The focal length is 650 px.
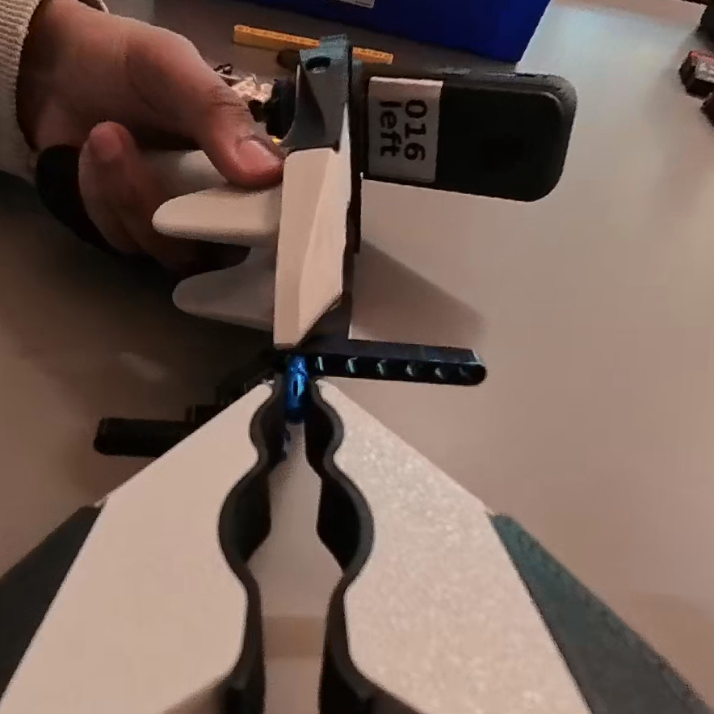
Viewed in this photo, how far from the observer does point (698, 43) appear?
2.044 feet

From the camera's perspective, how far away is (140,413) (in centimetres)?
22.5

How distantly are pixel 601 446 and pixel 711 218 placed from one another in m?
0.216

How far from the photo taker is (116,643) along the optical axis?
6.8cm

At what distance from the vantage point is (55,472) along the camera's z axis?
201 millimetres

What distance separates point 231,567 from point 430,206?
11.91 inches

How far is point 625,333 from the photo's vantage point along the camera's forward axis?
0.319m

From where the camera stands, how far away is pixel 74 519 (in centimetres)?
8.7

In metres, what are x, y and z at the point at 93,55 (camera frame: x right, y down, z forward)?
(-0.095, -0.104, 0.240)

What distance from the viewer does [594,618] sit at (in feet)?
0.253

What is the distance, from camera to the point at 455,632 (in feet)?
0.241

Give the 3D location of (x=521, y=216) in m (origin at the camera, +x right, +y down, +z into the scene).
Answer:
(0.085, -0.071, 0.373)

